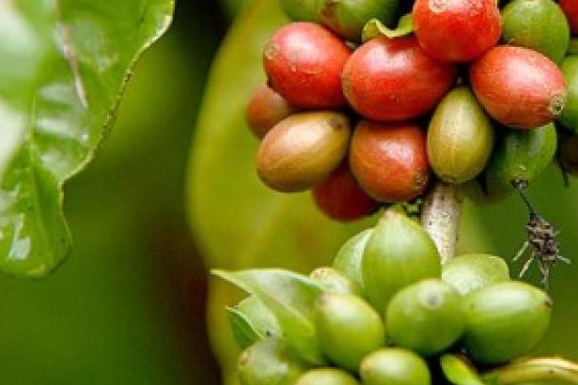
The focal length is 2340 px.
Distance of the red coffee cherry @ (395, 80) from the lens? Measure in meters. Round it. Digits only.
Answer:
0.29
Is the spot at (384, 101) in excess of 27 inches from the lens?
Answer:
no
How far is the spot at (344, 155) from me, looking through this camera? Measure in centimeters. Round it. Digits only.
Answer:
30
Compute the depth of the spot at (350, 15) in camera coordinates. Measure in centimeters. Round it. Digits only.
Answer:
30
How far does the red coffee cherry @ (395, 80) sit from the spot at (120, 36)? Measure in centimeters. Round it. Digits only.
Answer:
3
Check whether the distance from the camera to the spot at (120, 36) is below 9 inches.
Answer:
no
